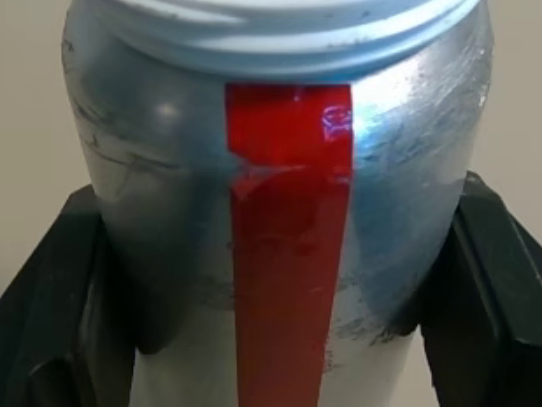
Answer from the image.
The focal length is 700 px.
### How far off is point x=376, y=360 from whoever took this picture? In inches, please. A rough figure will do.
4 in

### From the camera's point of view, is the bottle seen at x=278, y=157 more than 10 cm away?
nope

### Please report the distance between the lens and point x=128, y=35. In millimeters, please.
71 mm

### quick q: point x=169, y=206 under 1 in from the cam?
nope

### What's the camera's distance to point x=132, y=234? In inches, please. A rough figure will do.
3 in

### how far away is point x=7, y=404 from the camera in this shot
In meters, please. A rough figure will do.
0.07 m

